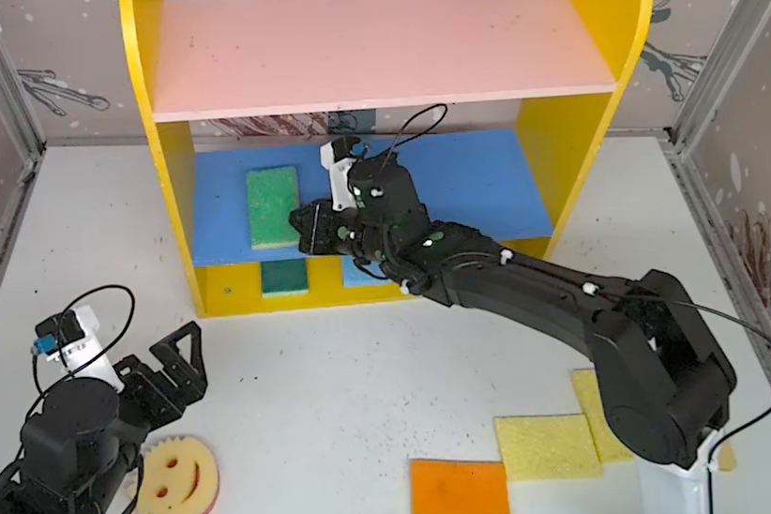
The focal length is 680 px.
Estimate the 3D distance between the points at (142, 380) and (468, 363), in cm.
49.1
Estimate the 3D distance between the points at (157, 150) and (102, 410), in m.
0.293
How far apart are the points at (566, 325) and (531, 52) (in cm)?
33.5
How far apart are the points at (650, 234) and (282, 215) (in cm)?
61.6
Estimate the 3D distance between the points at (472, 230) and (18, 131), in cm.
87.7
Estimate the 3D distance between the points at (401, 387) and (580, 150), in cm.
39.2
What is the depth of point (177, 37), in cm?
77.2
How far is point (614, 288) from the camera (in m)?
0.560
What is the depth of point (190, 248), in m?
0.876
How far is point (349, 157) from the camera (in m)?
0.824
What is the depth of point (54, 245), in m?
1.105
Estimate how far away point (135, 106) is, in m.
0.682
